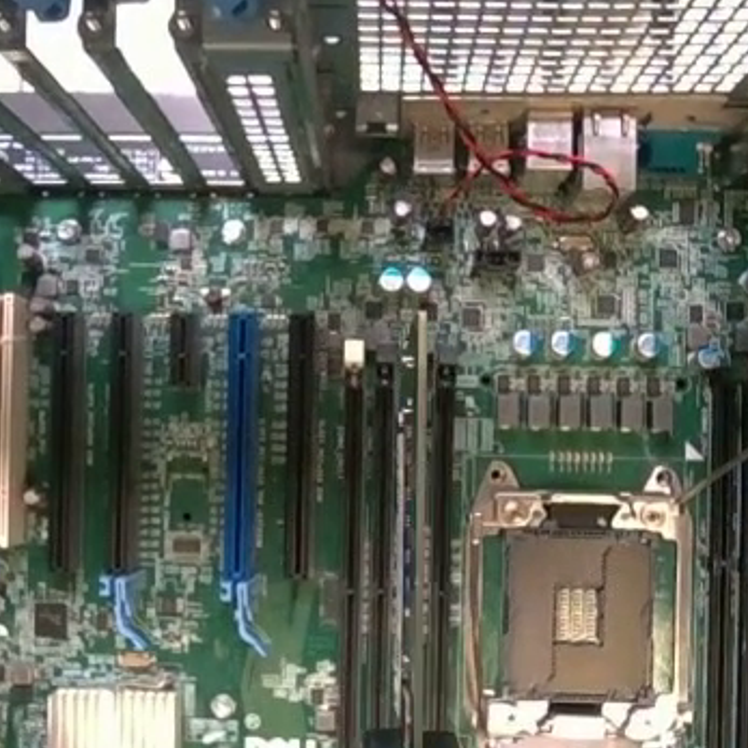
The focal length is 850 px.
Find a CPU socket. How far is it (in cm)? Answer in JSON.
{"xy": [576, 611], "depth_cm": 29.0}
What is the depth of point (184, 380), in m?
0.288
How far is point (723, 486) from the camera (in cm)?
28.6
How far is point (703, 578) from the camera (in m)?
0.290
